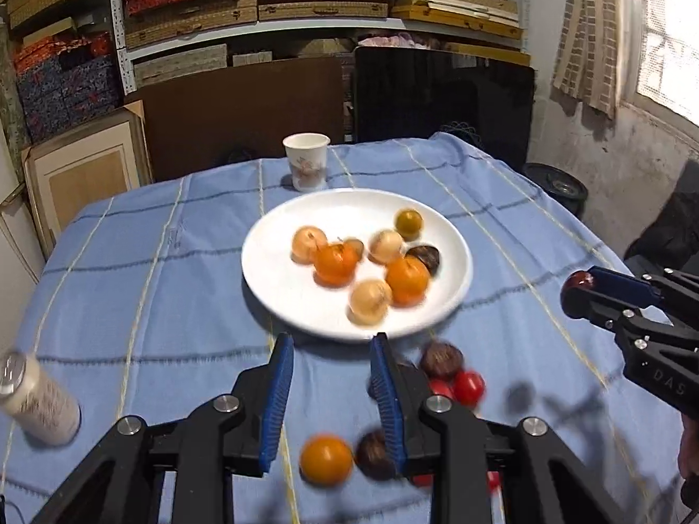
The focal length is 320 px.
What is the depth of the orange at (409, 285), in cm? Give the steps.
Real size ~ 4.8 cm
Edges: (400, 257), (416, 303)
Size in the image = sqrt((416 - 400)**2 + (303 - 257)**2) = 49 px
Distance from the camera = focal length * real size / size in the image = 320 * 4.8 / 49 = 31.3 cm
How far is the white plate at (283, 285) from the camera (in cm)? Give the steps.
Real size ~ 24.7 cm
Edges: (242, 264), (472, 264)
Size in the image = 472 - 242 = 230 px
Distance from the camera = focal length * real size / size in the image = 320 * 24.7 / 230 = 34.4 cm
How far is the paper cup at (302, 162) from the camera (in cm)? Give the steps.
Real size ~ 5.8 cm
Edges: (289, 165), (325, 158)
Size in the image = sqrt((325 - 289)**2 + (165 - 158)**2) = 37 px
Distance from the camera = focal length * real size / size in the image = 320 * 5.8 / 37 = 50.2 cm
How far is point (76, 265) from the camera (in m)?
0.39
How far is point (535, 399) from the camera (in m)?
0.23
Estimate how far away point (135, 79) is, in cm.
98.7
